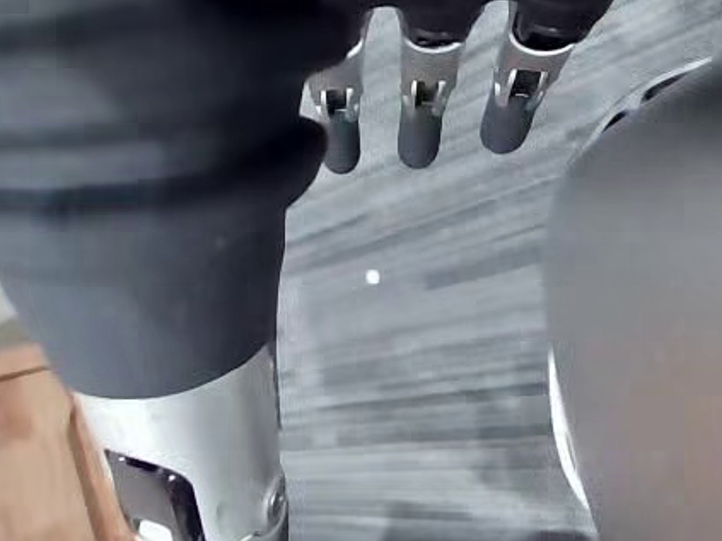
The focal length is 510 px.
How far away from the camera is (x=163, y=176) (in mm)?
51

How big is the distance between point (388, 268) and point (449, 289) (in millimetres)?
98

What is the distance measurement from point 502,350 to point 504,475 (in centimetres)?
15.7

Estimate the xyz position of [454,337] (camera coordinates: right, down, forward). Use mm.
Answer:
(122, 87, 672)

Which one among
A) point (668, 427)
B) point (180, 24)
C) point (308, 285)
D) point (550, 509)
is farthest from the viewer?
point (308, 285)

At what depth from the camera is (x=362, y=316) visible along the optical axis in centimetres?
75.4

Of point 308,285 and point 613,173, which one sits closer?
point 613,173

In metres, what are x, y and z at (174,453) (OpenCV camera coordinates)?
(-0.027, 0.027, 0.074)

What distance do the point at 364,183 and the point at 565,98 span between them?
0.915ft

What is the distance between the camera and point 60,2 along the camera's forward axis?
0.127ft

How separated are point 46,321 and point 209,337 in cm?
1.9

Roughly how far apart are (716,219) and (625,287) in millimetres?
14

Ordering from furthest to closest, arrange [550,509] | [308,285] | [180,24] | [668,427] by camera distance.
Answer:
[308,285] → [550,509] → [668,427] → [180,24]

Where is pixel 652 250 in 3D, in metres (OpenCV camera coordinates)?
(0.042, -0.003, 0.075)

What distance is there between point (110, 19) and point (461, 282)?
25.32 inches

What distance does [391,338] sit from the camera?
0.726m

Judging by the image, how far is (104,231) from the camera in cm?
5.2

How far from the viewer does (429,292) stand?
2.264 ft

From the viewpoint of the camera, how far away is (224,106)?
0.162 feet

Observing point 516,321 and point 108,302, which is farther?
point 516,321

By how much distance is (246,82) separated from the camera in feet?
0.162

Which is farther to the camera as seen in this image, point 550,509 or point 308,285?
point 308,285

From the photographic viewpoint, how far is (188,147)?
0.163 feet
